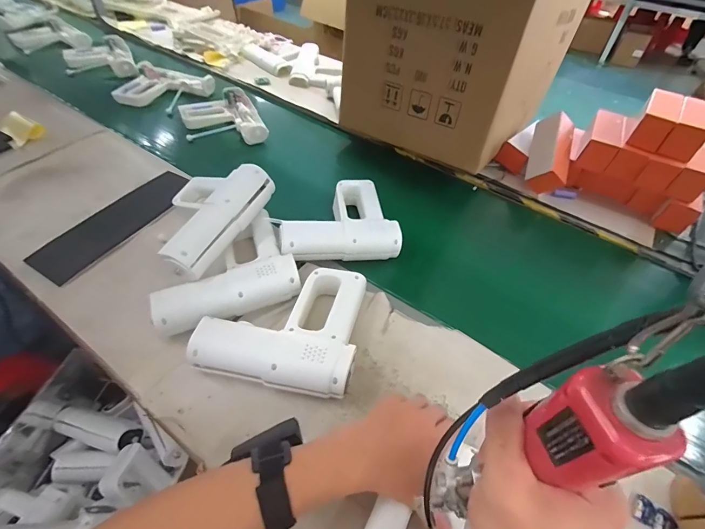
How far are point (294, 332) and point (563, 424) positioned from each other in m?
0.35

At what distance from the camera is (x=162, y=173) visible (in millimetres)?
741

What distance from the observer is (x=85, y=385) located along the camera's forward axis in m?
0.91

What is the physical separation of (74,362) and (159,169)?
538 millimetres

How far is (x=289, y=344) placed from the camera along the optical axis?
455mm

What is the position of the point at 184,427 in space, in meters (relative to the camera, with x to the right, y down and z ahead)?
(-0.211, 0.204, 0.444)

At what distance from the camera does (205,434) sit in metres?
0.44

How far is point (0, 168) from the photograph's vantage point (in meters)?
0.74

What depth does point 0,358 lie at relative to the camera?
2.344 feet

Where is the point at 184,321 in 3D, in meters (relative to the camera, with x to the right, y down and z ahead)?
(-0.237, 0.081, 0.499)

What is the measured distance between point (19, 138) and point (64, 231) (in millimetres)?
364

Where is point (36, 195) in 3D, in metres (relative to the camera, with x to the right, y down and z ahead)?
(-0.615, -0.134, 0.690)

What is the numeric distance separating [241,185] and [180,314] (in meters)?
0.21

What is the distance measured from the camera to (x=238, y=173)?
0.57 meters

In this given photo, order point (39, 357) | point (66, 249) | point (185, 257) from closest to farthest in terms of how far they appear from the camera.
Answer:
point (185, 257), point (66, 249), point (39, 357)

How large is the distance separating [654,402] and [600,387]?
1.8 cm

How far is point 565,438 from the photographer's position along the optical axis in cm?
16.9

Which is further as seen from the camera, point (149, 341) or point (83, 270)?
point (83, 270)

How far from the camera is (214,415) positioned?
1.501 feet

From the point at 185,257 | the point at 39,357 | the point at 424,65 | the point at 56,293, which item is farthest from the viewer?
the point at 39,357

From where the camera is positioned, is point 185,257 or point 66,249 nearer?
point 185,257

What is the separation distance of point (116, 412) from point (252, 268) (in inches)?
25.89

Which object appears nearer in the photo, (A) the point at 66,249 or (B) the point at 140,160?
(A) the point at 66,249
